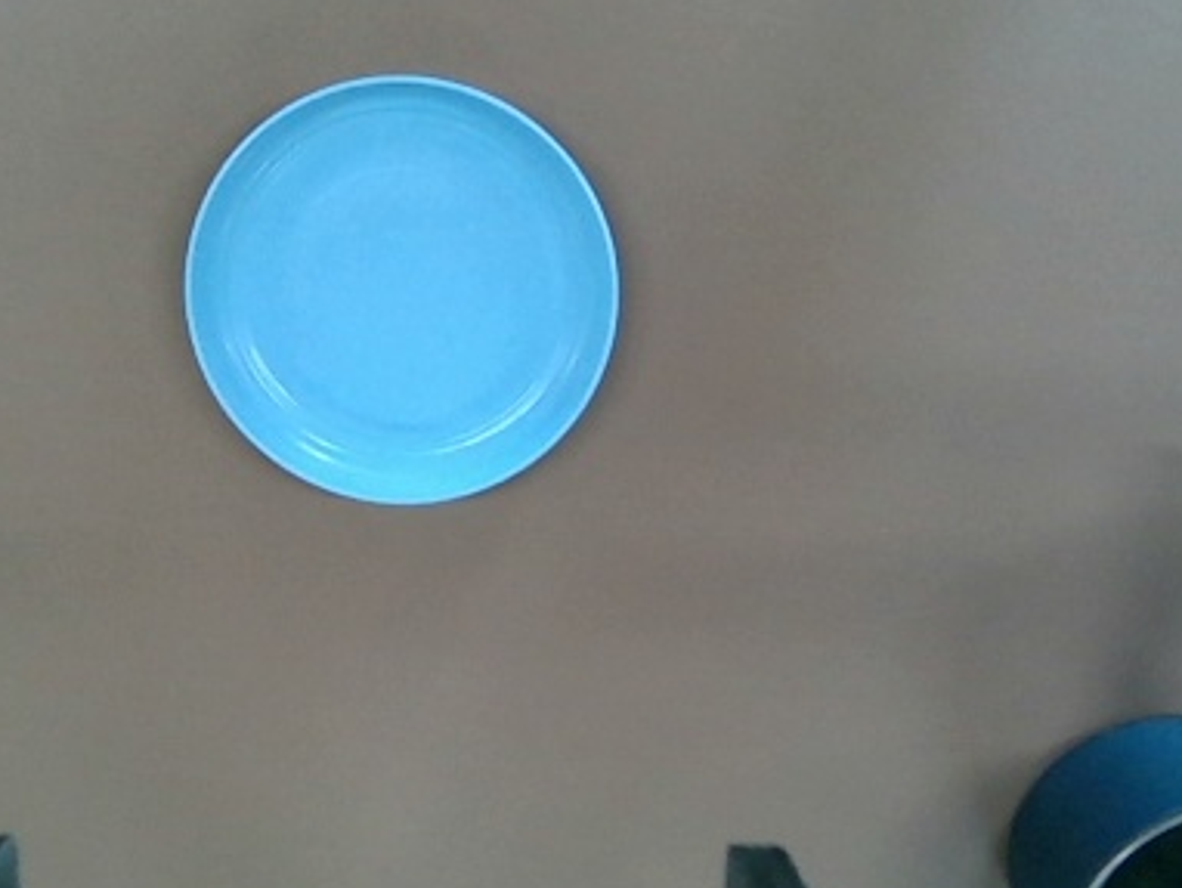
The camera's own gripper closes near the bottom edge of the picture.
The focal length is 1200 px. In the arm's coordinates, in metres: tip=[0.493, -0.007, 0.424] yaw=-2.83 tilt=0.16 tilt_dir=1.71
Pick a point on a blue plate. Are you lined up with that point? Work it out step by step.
Blue plate: pixel (403, 276)
Where the gripper would land: (455, 325)
Gap right in the picture ≈ -0.024 m
Gap up in the picture ≈ 0.023 m
Picture right, in the arm's axes = (cos(yaw), sin(yaw)) = (cos(-2.83), sin(-2.83)) = (-0.952, -0.307)
Picture up, in the arm's axes = (-sin(yaw), cos(yaw)) = (0.307, -0.952)
Move = gap right × picture right + gap up × picture up = -0.024 × (-0.952, -0.307) + 0.023 × (0.307, -0.952) = (0.030, -0.015) m
Goal = tip + move = (0.493, -0.007) + (0.030, -0.015) = (0.523, -0.022) m
Distance to move = √(0.030² + (-0.015)²) = 0.034 m
Lined up (within 0.02 m)? 0.034 ≥ 0.02, so no
